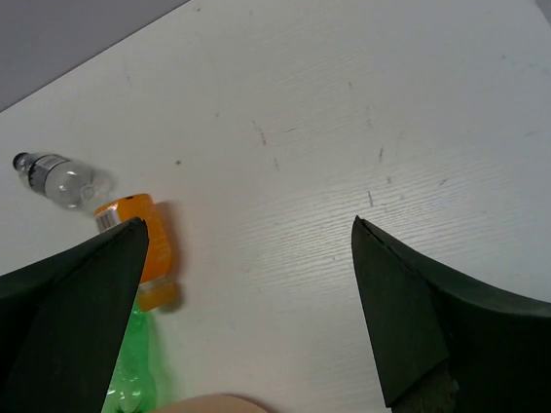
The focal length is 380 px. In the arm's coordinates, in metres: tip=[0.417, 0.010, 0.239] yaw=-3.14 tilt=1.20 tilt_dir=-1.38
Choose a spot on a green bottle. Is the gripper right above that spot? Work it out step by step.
Green bottle: at (140, 389)
Going straight down, the gripper lands at: (364, 264)
Offset right in the image ≈ -0.223 m
Offset up in the image ≈ -0.121 m
Image right, in the arm's axes = (cos(yaw), sin(yaw)) = (cos(-3.14), sin(-3.14)) = (-1.000, -0.002)
Image up, in the arm's axes = (-sin(yaw), cos(yaw)) = (0.002, -1.000)
Move = offset right · image right + offset up · image up = -0.223 · (-1.000, -0.002) + (-0.121) · (0.002, -1.000) = (0.223, 0.121) m
Goal = tip + move = (0.417, 0.010) + (0.223, 0.121) = (0.640, 0.131) m
Distance to move = √(0.223² + 0.121²) = 0.254 m
Lined up (within 0.02 m)? 0.254 ≥ 0.02, so no
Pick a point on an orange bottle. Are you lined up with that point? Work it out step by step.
Orange bottle: at (158, 290)
Going straight down, the gripper lands at: (364, 264)
Offset right in the image ≈ -0.206 m
Offset up in the image ≈ -0.025 m
Image right, in the arm's axes = (cos(yaw), sin(yaw)) = (cos(-3.14), sin(-3.14)) = (-1.000, -0.002)
Image up, in the arm's axes = (-sin(yaw), cos(yaw)) = (0.002, -1.000)
Move = offset right · image right + offset up · image up = -0.206 · (-1.000, -0.002) + (-0.025) · (0.002, -1.000) = (0.206, 0.025) m
Goal = tip + move = (0.417, 0.010) + (0.206, 0.025) = (0.623, 0.035) m
Distance to move = √(0.206² + 0.025²) = 0.208 m
Lined up (within 0.02 m)? 0.208 ≥ 0.02, so no
